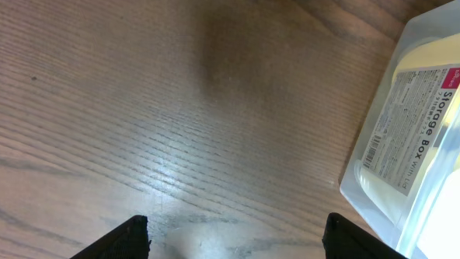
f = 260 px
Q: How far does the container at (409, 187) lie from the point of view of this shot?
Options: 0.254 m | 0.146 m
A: 0.146 m
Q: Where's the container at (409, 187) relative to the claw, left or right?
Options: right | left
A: right
